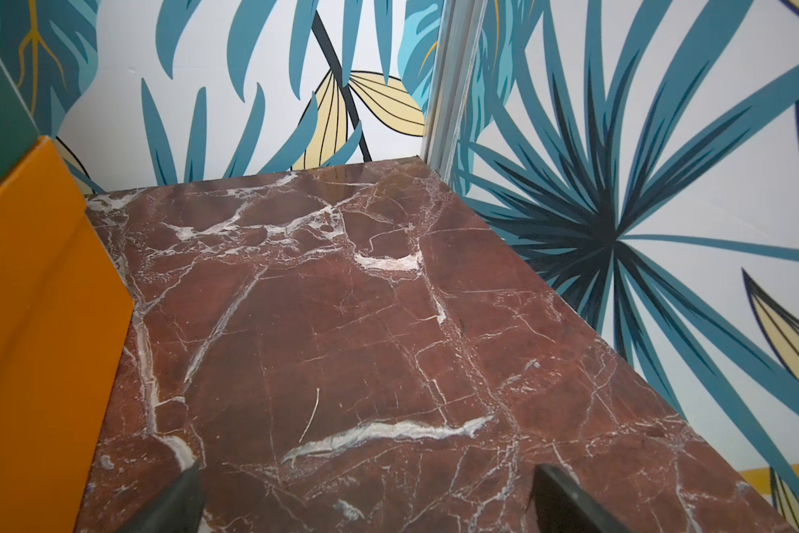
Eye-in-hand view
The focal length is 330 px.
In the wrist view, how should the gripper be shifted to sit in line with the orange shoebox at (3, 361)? Move the gripper 0.149 meters left and 0.004 meters up.
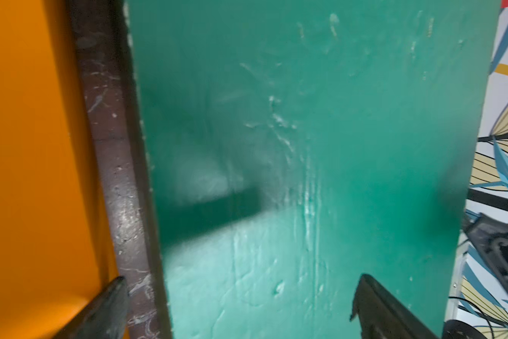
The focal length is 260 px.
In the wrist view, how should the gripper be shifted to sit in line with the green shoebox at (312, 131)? Move the gripper 0.033 meters right and 0.038 meters up.
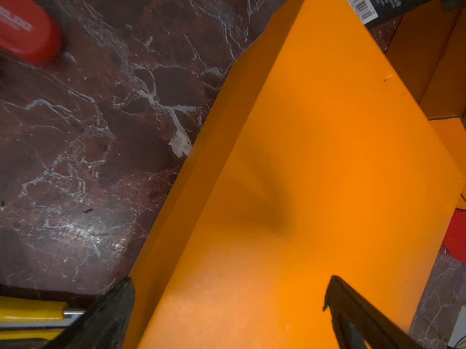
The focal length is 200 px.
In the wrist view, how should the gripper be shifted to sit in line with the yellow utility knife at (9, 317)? Move the gripper 0.171 meters left and 0.073 meters down.
